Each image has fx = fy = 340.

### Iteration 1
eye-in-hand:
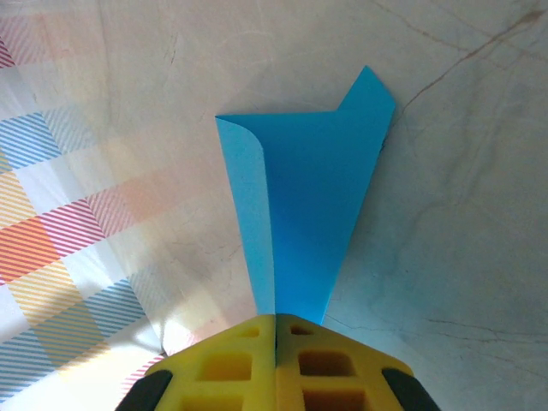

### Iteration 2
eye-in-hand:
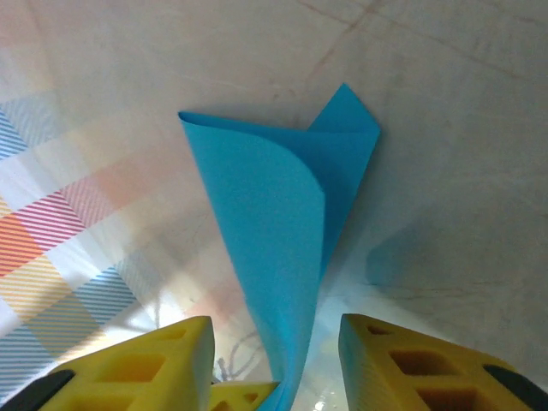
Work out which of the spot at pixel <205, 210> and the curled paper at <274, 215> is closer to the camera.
The curled paper at <274, 215> is closer to the camera.
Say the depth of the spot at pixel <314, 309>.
It's roughly 0.11 meters from the lens.
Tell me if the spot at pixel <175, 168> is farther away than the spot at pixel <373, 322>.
yep
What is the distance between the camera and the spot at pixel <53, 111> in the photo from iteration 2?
Estimated at 0.27 meters.
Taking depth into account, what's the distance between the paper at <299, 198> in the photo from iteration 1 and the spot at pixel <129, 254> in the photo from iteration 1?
Around 0.42 meters, point to point.
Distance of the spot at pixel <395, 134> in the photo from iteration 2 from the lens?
Its depth is about 0.07 meters.
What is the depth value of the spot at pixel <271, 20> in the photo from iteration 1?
Its depth is about 0.09 meters.
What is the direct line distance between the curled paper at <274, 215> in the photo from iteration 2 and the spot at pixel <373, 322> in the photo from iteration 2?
Somewhere around 0.04 meters.
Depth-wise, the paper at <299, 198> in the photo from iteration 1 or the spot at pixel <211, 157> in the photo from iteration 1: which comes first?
It's the paper at <299, 198> in the photo from iteration 1.
